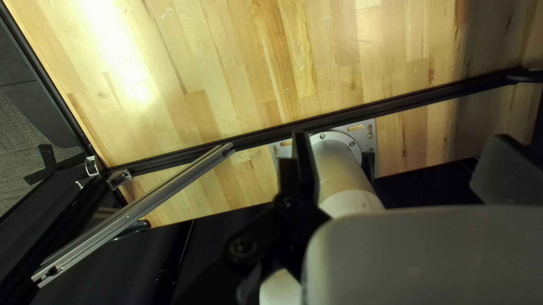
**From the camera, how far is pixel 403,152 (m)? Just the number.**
0.545

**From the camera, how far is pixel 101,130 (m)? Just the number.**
0.500

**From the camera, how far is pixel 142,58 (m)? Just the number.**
0.446

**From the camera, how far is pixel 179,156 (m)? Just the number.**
0.518

